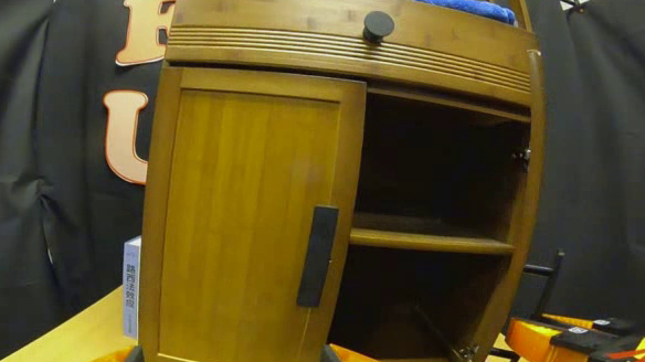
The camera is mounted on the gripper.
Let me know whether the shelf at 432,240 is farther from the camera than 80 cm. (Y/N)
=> N
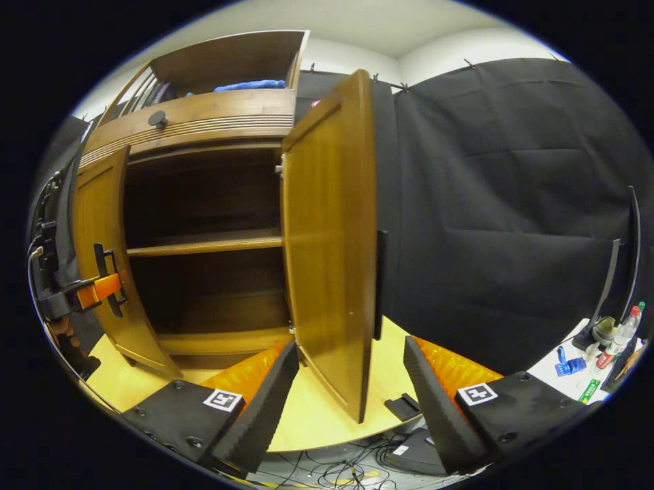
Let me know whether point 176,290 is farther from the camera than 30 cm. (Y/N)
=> Y
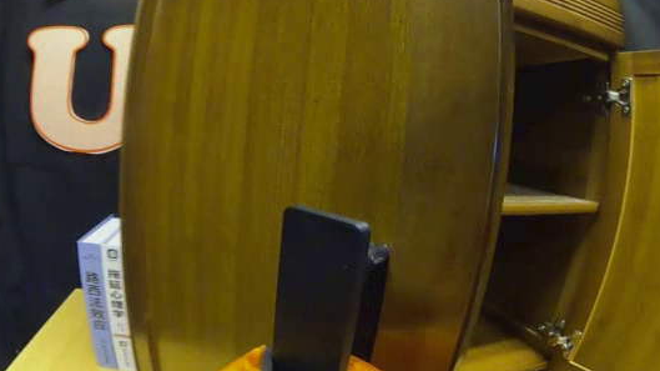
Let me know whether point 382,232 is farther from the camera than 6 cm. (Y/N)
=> Y
